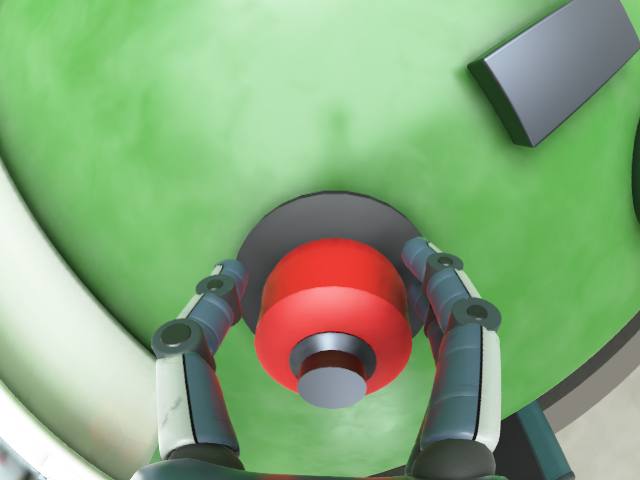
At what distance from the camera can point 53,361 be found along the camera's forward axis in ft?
0.385

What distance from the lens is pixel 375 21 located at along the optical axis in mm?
110

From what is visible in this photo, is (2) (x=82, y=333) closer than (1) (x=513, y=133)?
No

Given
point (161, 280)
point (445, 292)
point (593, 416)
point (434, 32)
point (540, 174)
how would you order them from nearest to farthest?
point (445, 292), point (434, 32), point (540, 174), point (161, 280), point (593, 416)

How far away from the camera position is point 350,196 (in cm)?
13.6

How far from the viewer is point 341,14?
0.359 feet

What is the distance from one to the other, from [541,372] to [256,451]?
0.974 feet

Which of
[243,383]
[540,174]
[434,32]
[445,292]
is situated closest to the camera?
[445,292]

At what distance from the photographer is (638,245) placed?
0.456 ft

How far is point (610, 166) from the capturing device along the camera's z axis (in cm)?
12.1

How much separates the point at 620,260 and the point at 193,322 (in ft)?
0.958

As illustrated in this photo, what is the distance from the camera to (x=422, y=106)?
0.125 metres

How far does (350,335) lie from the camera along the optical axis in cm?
10.4

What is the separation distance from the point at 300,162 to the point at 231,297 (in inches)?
2.91

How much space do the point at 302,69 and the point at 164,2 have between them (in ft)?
0.308

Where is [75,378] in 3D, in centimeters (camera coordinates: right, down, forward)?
(-15.7, 8.9, 12.5)

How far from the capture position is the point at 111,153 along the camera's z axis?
0.140 meters

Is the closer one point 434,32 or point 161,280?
point 434,32

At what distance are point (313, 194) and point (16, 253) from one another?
21.8 centimetres

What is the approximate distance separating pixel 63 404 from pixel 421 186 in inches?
9.67

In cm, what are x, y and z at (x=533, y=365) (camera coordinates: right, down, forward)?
(18.4, 10.8, 18.6)

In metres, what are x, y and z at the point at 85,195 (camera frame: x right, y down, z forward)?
(-0.160, -0.030, 0.151)
